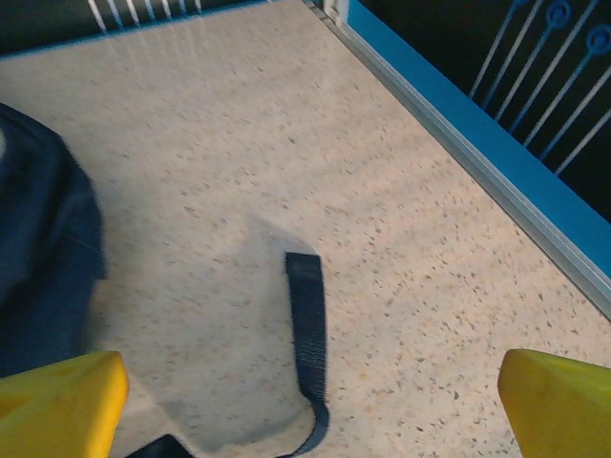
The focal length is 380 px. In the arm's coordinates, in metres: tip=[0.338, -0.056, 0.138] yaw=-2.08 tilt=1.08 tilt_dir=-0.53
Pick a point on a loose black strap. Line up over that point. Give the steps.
Loose black strap: pixel (307, 315)
Spot straight below the gripper: (306, 436)
Offset right in the image ≈ 0.002 m
Offset up in the image ≈ 0.065 m
Image right, in the arm's axes = (cos(yaw), sin(yaw)) = (cos(-2.08), sin(-2.08)) = (-0.487, -0.873)
Image up, in the arm's axes = (-sin(yaw), cos(yaw)) = (0.873, -0.487)
Move = offset right * image right + offset up * image up = 0.002 * (-0.487, -0.873) + 0.065 * (0.873, -0.487) = (0.056, -0.033) m
Target = tip + move = (0.338, -0.056) + (0.056, -0.033) = (0.394, -0.089) m
Distance to move = sqrt(0.056^2 + (-0.033)^2) = 0.065 m
Lined up already (within 0.02 m)? 0.065 >= 0.02, so no
